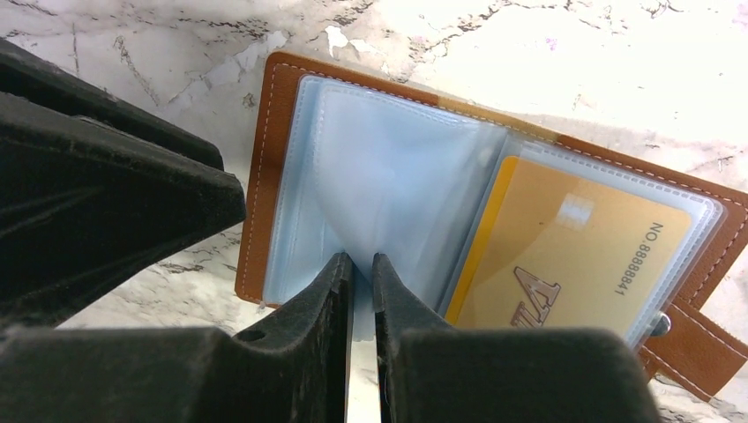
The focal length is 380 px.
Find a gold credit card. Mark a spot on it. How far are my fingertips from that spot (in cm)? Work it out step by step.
Where the fingertips would meet: at (362, 262), depth ≈ 14.9 cm
Gold credit card: at (575, 246), depth ≈ 12.8 cm
Forward = object depth - fingertip depth = 12.8 - 14.9 = -2.1 cm
Right of the fingertips ≈ 7.2 cm
Down from the fingertips ≈ -0.8 cm
Straight-line distance = sqrt(forward^2 + right^2 + down^2) = sqrt((-2.1)^2 + 7.2^2 + (-0.8)^2) = 7.5 cm
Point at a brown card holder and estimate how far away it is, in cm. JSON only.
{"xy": [697, 354], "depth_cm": 14.7}
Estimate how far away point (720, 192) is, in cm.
13.7
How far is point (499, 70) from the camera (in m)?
0.128
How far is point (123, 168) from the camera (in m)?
0.078
